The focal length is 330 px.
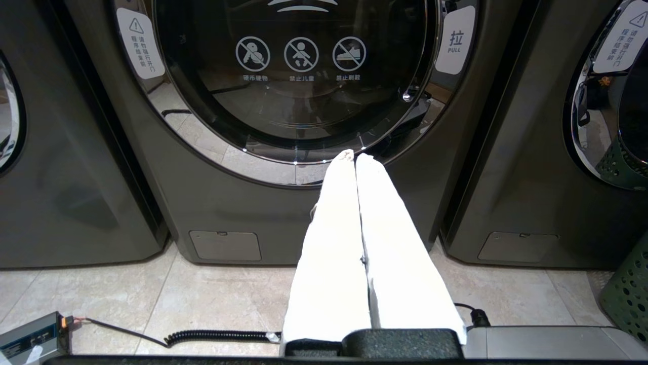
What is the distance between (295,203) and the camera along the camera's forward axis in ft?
2.339

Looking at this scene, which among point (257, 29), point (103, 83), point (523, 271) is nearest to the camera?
point (257, 29)

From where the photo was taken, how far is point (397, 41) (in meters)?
0.512

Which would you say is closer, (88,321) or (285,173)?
(285,173)

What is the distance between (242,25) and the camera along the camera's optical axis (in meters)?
0.487

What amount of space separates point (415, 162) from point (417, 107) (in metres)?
0.127

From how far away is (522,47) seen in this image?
1.797 feet

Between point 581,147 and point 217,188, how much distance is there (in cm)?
70.1

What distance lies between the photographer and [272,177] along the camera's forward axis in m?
0.650

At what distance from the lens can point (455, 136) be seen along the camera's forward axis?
2.082 feet

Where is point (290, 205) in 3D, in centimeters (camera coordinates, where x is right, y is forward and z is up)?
(-7.3, 71.5, -4.1)

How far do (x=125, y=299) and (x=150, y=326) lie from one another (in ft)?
0.345

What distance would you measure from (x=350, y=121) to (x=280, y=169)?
158 mm

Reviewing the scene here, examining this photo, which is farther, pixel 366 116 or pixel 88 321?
pixel 88 321

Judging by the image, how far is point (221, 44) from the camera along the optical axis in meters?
0.504

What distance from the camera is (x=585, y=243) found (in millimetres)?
789

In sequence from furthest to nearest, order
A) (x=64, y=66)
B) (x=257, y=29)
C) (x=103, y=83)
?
(x=103, y=83)
(x=64, y=66)
(x=257, y=29)

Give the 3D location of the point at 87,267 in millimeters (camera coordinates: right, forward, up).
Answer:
(-622, 867, -214)

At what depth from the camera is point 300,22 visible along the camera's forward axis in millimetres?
487

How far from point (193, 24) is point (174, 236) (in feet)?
1.665

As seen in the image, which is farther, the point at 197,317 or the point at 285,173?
the point at 197,317

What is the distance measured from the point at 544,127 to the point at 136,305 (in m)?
0.955

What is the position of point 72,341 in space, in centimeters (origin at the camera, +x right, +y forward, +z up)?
(-56.0, 73.4, -34.6)
